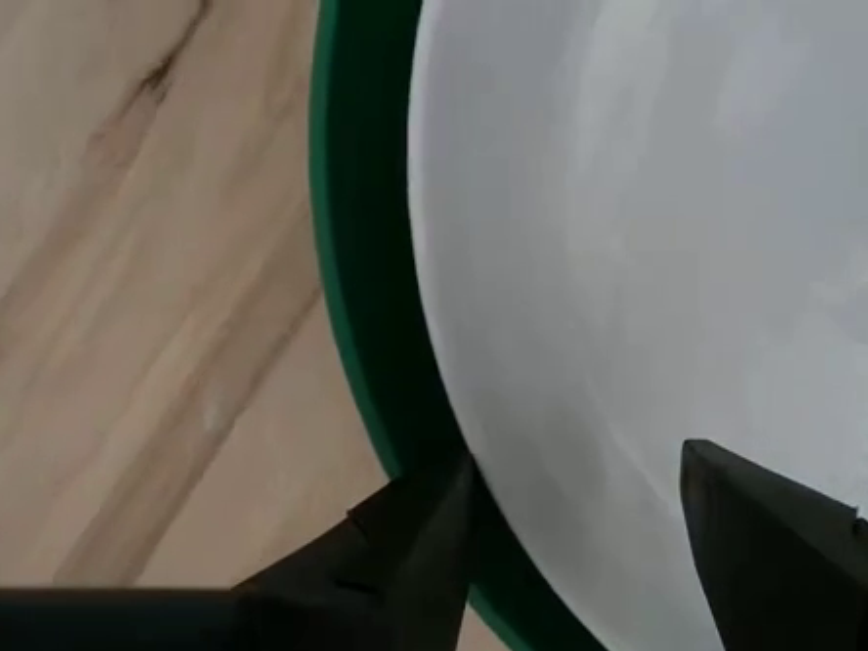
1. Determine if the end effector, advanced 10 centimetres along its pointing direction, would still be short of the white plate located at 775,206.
No.
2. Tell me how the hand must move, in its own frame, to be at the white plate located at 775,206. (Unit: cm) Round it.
Right by 5 centimetres; up by 4 centimetres; forward by 7 centimetres.
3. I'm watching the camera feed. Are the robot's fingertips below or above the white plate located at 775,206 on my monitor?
Below.
